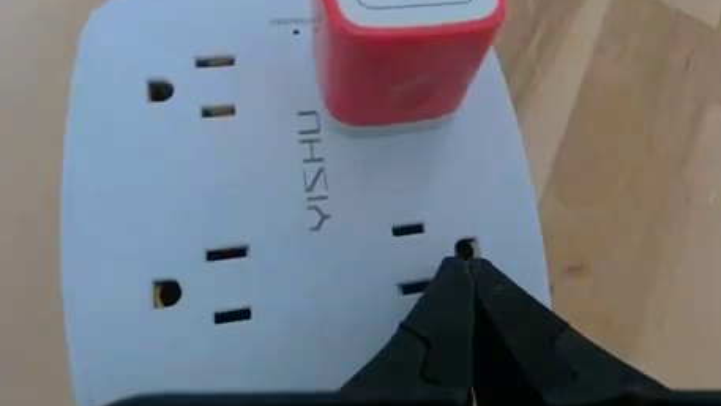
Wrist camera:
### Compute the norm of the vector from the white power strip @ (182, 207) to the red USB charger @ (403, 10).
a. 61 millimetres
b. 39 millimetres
a

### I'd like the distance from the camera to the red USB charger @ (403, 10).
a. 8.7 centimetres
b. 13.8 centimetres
a

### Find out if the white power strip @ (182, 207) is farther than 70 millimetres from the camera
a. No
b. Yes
b

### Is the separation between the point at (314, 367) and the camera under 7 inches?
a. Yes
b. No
a

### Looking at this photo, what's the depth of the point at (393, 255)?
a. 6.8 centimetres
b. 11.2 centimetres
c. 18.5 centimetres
b

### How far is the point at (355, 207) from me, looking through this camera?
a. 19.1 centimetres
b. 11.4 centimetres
b

